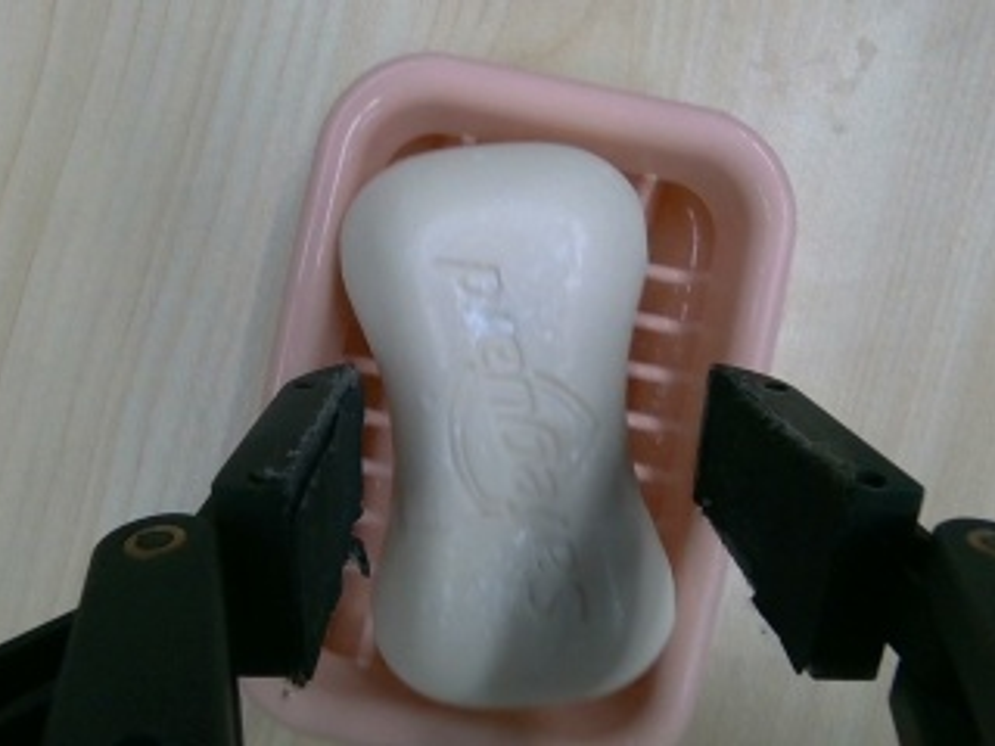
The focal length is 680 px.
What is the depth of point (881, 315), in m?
0.149
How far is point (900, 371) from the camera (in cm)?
15.0
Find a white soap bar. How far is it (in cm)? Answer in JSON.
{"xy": [492, 240], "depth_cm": 10.1}
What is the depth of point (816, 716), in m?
0.152
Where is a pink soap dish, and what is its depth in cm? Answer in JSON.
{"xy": [433, 101], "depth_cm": 11.9}
